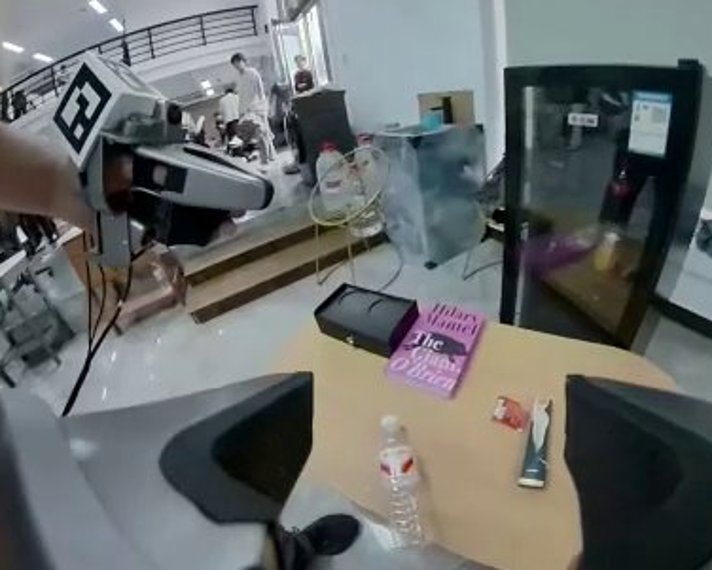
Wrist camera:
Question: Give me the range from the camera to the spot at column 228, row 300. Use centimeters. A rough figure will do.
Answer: 185

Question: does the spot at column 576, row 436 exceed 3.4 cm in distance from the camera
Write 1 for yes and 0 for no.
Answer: 1

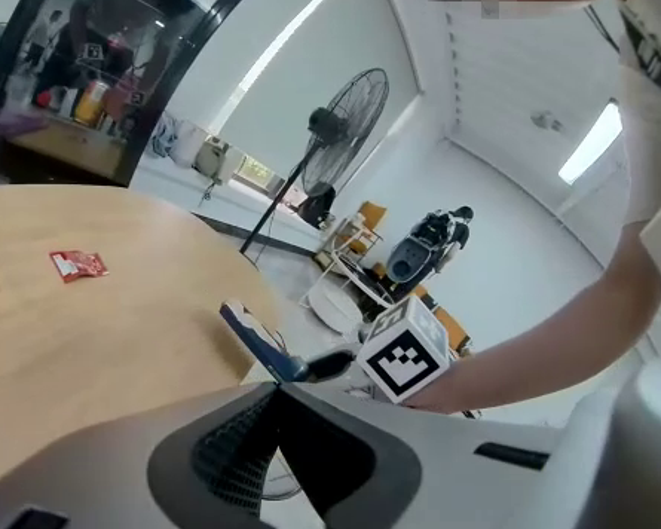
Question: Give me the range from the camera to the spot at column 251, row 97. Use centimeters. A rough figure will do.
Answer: 129

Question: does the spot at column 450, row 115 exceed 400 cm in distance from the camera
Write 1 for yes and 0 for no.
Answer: 0

